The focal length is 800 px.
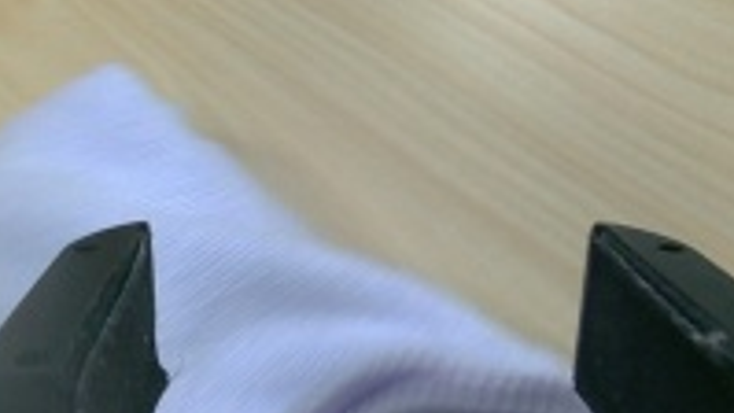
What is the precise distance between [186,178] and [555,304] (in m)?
0.104

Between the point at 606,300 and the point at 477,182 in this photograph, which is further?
the point at 477,182

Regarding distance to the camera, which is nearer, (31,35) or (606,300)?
(606,300)

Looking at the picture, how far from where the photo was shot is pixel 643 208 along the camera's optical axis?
0.705 ft

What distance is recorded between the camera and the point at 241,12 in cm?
27.0

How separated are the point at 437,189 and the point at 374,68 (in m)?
0.052

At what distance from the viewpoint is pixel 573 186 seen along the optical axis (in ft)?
0.722

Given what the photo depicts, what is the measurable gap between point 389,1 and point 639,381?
0.202 meters

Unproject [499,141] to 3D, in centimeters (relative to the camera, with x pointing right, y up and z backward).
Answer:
(3.7, 1.8, -23.0)

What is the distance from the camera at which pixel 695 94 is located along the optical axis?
238 mm

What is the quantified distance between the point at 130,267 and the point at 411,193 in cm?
13.6

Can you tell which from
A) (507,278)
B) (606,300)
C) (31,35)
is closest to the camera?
(606,300)

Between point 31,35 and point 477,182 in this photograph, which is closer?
point 477,182

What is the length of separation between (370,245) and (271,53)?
0.269 ft

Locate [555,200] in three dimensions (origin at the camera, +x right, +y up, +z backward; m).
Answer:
(0.049, 0.001, -0.217)

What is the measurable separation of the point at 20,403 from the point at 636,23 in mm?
234

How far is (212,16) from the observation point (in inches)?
10.63

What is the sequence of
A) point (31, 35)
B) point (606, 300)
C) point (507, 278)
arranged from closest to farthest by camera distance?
point (606, 300) → point (507, 278) → point (31, 35)

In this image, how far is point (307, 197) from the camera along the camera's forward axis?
0.221 metres

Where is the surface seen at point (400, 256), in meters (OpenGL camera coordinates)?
(0.008, -0.013, -0.209)

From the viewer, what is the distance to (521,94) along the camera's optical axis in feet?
0.790

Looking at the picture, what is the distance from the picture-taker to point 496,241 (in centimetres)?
21.0

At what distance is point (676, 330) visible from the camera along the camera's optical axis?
0.082 m
